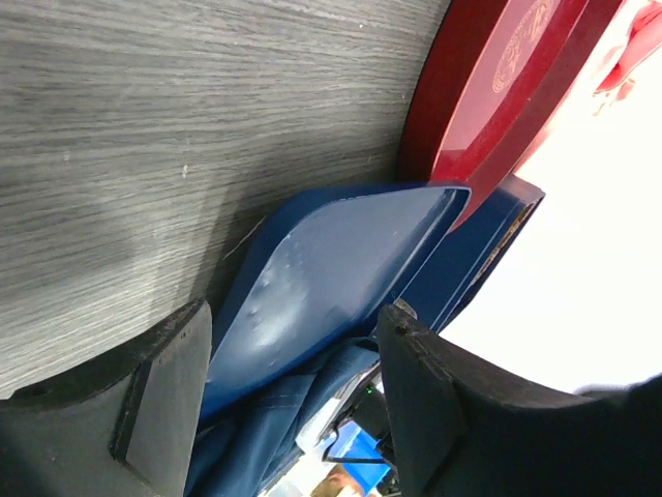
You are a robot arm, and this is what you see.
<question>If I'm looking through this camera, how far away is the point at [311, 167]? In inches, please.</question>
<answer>7.9 inches</answer>
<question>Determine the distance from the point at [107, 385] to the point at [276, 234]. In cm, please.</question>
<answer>10.6 centimeters</answer>
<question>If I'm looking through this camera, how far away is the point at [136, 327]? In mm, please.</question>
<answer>165 millimeters</answer>
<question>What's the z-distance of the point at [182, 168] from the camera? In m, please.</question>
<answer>0.137 meters</answer>
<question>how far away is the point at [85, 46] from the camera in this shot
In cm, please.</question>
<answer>9.3 centimeters</answer>
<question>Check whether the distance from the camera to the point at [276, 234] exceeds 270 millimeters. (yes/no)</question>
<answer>No</answer>
